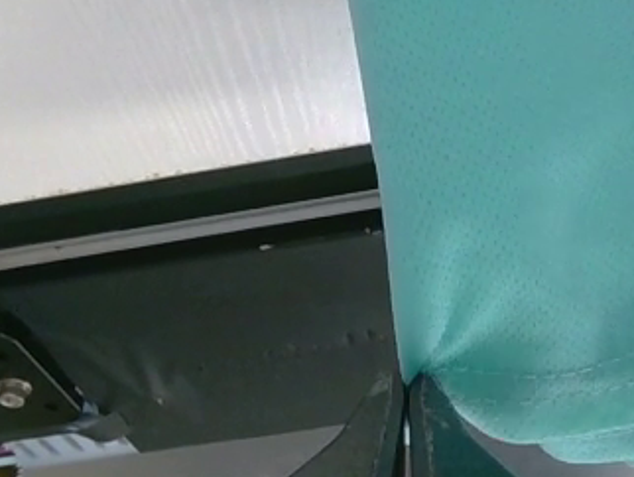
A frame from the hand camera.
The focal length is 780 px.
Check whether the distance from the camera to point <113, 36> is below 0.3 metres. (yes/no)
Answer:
Yes
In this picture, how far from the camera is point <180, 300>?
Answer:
29 centimetres
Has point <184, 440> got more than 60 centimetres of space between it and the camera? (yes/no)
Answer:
No
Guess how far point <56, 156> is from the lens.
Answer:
24 centimetres
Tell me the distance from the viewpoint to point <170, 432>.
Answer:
37 centimetres
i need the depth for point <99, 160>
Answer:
25 centimetres
